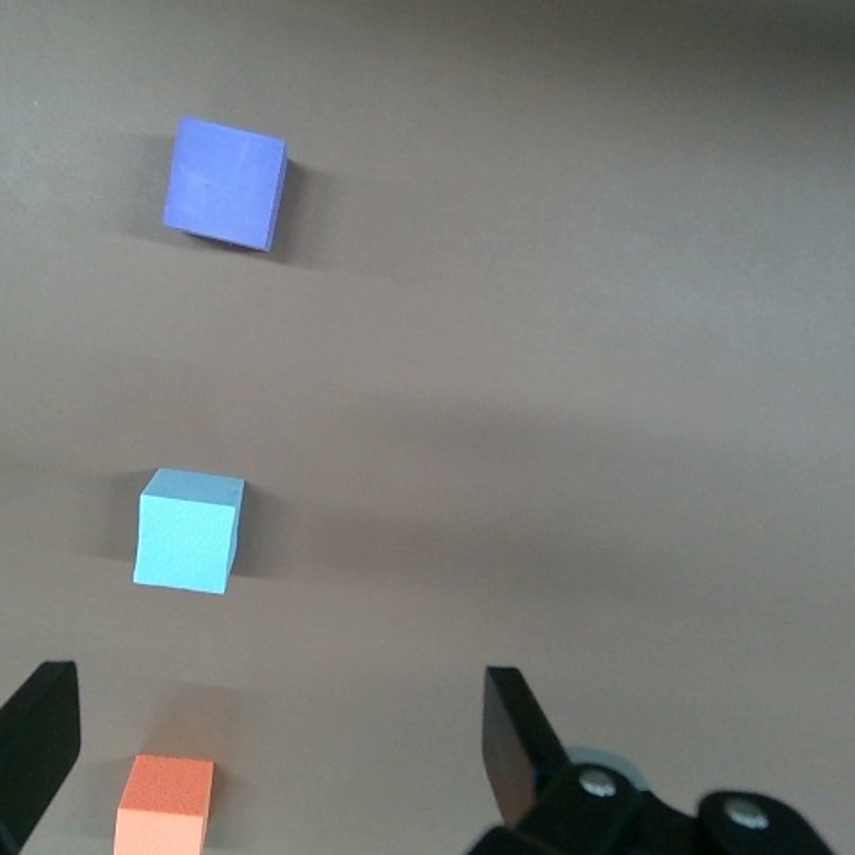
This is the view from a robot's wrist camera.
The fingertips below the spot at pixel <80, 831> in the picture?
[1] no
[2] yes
[1] no
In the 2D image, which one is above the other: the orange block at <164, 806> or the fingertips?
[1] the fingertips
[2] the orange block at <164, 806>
[1] the fingertips
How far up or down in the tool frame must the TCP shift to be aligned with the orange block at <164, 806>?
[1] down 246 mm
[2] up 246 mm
[1] down 246 mm
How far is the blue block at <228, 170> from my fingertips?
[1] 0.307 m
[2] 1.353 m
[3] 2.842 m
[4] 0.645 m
[1] 0.307 m
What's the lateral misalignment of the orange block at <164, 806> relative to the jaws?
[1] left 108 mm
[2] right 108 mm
[1] left 108 mm
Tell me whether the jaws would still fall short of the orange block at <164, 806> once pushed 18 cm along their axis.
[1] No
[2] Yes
[2] Yes
